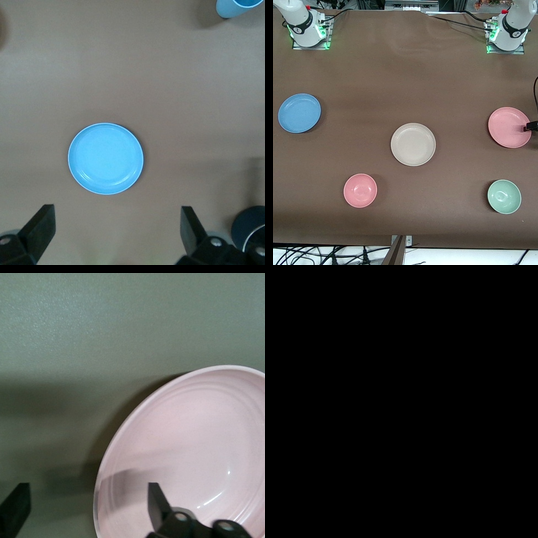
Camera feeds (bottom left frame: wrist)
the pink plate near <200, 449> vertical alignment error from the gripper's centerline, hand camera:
up: 22 millimeters
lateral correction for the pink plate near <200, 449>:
right
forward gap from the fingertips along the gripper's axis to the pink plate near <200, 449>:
28 millimeters
